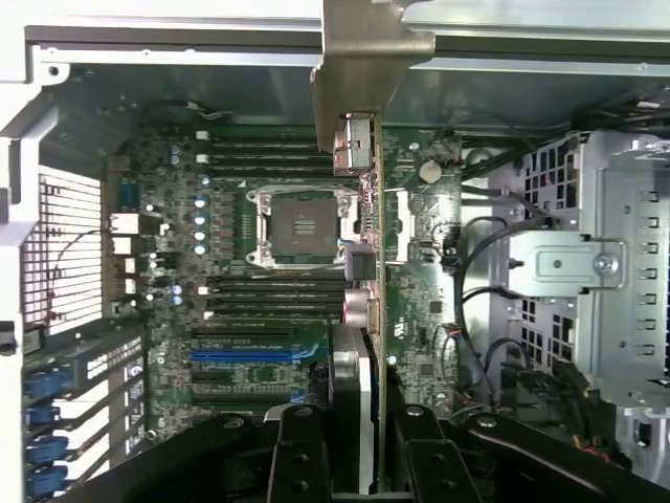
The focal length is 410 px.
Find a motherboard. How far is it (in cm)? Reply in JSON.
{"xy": [236, 222], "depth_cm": 37.0}
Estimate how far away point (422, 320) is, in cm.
37.8
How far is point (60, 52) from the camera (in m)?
0.218
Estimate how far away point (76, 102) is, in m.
0.249
